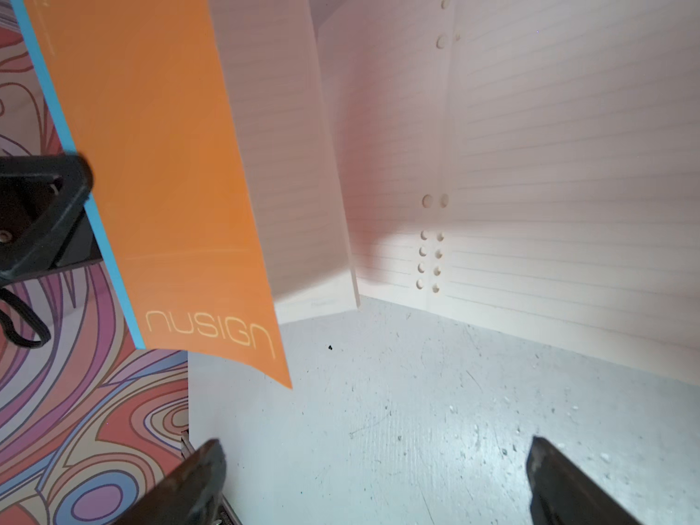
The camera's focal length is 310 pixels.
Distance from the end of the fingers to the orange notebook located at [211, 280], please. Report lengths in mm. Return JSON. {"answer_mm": 113}
